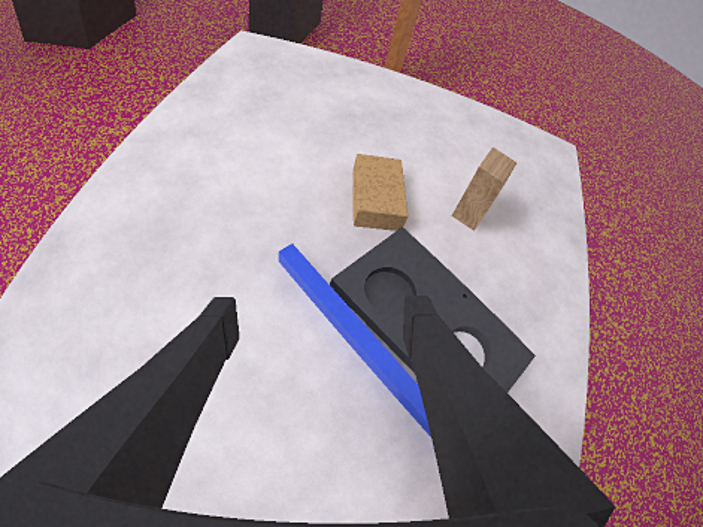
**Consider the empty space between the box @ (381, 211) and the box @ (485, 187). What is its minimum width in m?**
0.053

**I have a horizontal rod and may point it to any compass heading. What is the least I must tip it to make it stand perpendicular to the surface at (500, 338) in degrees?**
90

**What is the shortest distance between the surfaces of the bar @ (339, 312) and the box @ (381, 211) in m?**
0.062

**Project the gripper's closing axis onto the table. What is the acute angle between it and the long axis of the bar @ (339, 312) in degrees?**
50

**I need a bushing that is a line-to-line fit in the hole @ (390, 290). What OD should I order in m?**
0.043

